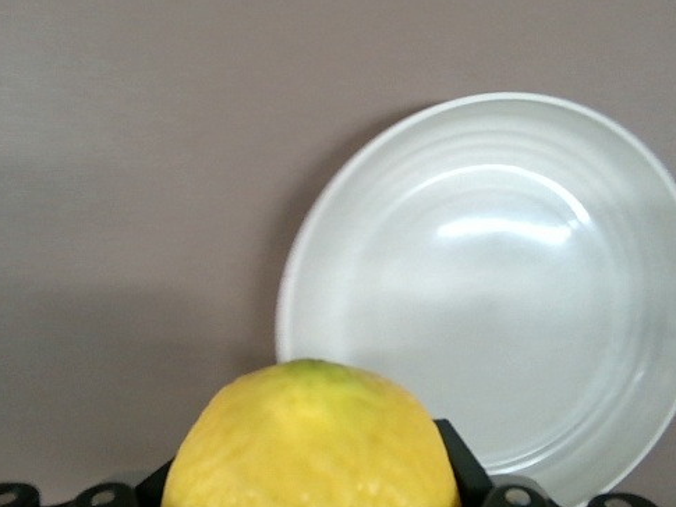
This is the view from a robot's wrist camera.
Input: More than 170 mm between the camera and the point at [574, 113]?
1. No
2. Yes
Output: 2
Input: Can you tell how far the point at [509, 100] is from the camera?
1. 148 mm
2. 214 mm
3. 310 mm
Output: 2
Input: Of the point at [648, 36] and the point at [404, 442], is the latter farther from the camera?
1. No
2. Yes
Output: 1
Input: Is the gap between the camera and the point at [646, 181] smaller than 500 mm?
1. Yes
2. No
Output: 1
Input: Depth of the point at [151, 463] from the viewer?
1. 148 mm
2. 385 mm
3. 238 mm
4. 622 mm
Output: 3
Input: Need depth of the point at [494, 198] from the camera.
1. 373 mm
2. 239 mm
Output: 2
